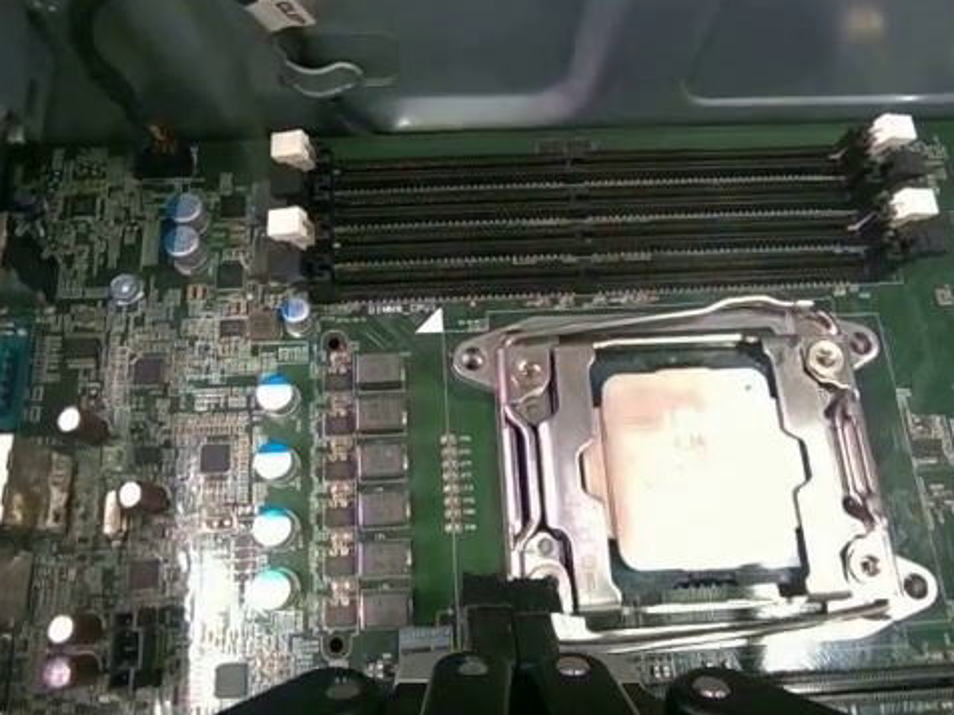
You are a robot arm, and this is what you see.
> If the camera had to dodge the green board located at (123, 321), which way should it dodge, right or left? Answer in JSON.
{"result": "right"}
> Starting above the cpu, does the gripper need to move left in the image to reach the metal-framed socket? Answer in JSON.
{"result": "yes"}
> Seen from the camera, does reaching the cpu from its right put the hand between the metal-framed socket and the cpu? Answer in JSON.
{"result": "no"}
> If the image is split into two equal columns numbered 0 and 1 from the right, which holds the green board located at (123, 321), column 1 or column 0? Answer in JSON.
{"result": "column 1"}
